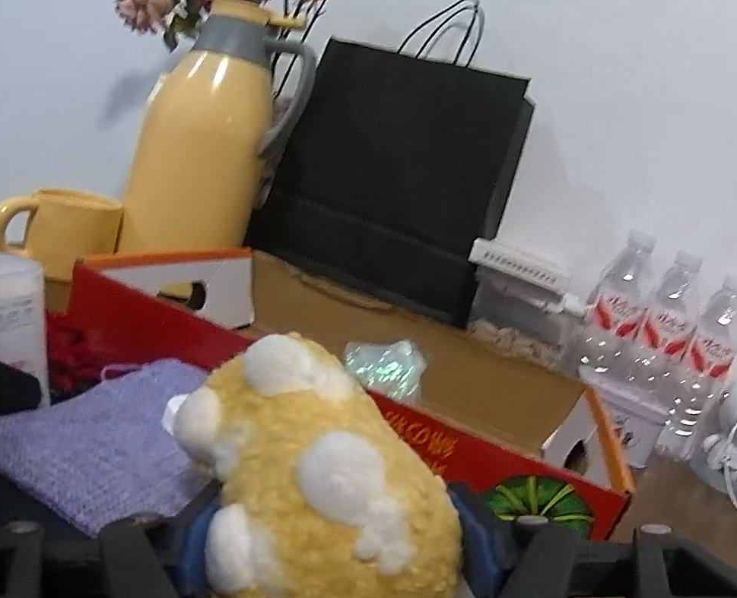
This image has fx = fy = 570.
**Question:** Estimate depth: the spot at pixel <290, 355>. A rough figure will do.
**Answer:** 0.14 m

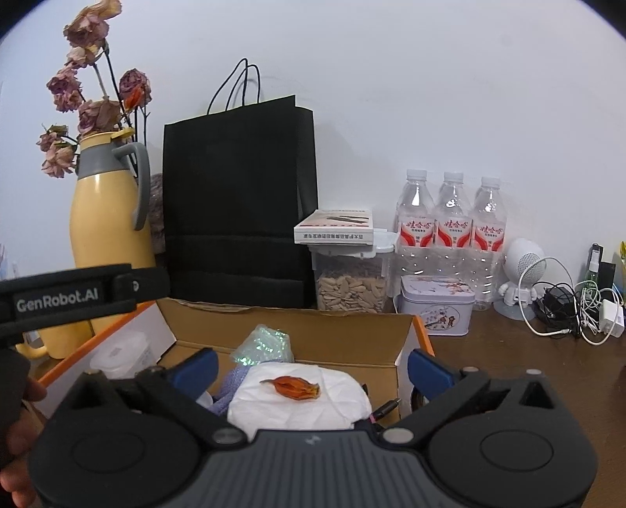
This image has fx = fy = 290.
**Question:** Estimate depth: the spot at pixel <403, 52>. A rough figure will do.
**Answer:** 0.37 m

